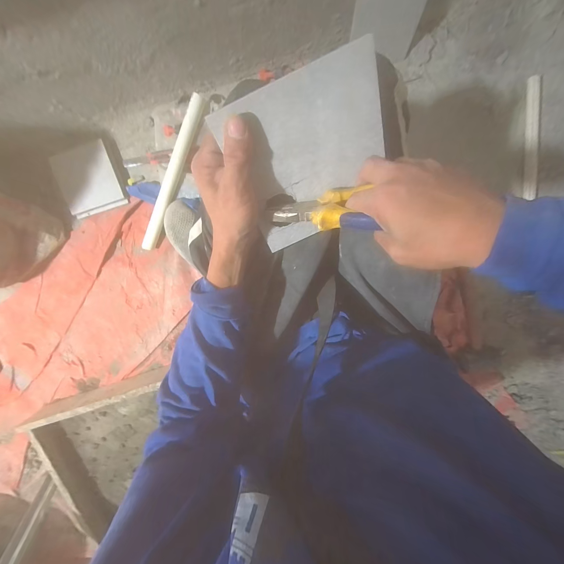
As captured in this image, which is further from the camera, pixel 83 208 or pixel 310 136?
pixel 83 208

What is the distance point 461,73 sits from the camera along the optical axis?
0.629 meters

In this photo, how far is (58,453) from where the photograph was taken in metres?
0.754

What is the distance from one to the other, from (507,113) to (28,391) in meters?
1.528

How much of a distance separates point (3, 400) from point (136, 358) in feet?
1.387

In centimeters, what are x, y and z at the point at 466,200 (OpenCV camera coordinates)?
(12.4, -5.4, 17.1)

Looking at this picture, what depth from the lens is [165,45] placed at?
1.548ft

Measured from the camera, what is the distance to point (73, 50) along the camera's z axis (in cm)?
42.3

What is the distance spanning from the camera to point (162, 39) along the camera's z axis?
0.457 metres

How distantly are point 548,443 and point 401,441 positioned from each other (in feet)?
3.063

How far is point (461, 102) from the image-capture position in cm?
64.0

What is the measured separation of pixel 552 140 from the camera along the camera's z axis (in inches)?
26.10

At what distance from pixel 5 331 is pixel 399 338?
1037 millimetres

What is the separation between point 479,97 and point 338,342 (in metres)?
0.741

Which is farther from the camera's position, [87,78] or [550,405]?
[550,405]

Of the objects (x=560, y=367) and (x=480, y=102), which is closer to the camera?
(x=480, y=102)

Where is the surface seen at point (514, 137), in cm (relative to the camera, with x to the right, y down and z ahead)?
(58.8, -36.6, 64.5)

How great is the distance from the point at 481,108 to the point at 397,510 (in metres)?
0.866

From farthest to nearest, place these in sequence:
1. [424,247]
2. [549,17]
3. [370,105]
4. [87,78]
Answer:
[549,17] > [87,78] > [370,105] > [424,247]

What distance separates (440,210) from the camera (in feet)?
0.567

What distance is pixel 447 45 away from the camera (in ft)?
2.013

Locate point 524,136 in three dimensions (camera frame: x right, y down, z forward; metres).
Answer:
(0.608, -0.366, 0.638)

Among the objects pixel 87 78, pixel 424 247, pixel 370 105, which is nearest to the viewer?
pixel 424 247
